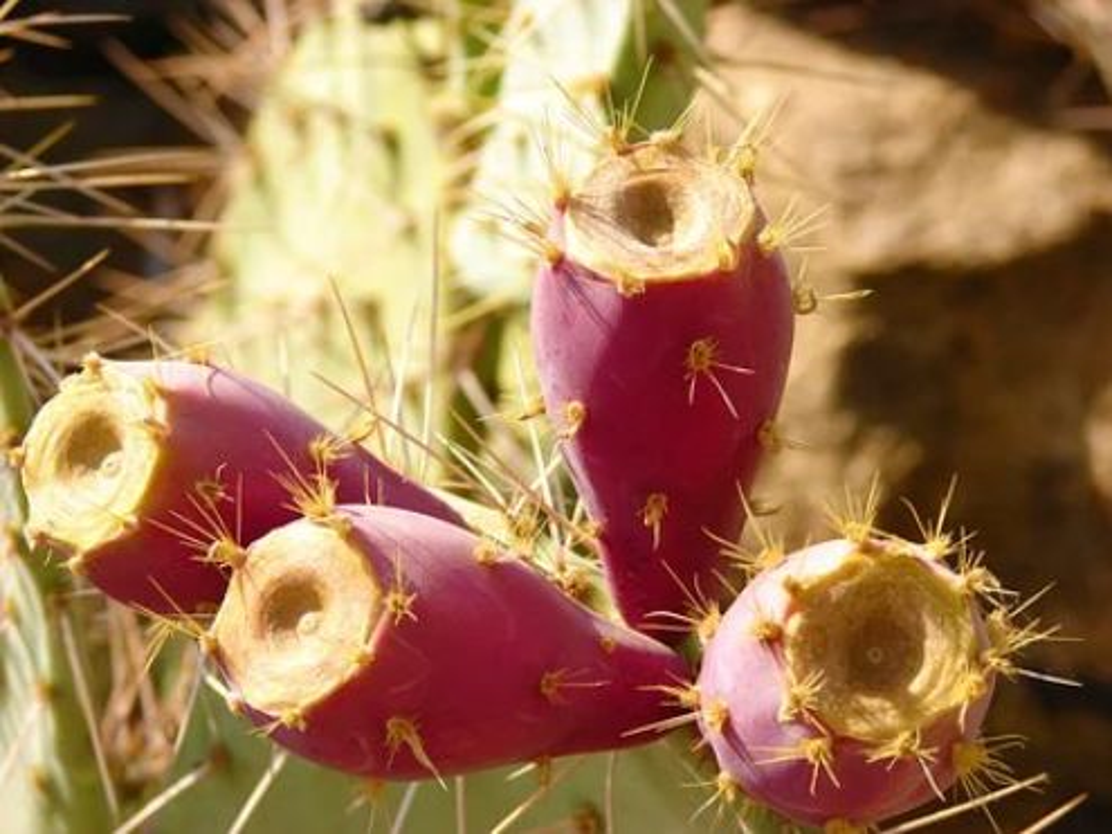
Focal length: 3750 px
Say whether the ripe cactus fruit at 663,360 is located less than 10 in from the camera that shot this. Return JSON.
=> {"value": false}
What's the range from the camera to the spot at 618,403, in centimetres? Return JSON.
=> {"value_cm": 47}
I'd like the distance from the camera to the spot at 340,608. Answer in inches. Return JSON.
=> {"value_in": 17}
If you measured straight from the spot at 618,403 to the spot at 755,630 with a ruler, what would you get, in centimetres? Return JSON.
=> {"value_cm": 5}
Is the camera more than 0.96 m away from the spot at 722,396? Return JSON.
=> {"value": false}
